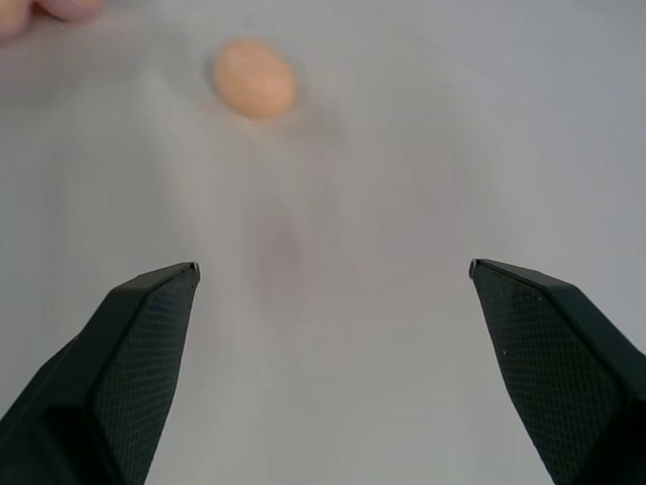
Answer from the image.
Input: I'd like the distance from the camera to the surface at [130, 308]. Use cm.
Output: Somewhere near 6.9 cm.
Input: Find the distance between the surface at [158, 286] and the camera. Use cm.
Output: Maybe 7.8 cm.
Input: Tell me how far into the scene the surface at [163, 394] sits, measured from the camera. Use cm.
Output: Around 7.9 cm.
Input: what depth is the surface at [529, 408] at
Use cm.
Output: Depth: 7.7 cm.
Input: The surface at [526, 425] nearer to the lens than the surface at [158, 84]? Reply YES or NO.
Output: YES
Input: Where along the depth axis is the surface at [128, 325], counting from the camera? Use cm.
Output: Its depth is about 6.6 cm.
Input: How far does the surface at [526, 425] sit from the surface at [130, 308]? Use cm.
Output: Straight line: 7.8 cm.
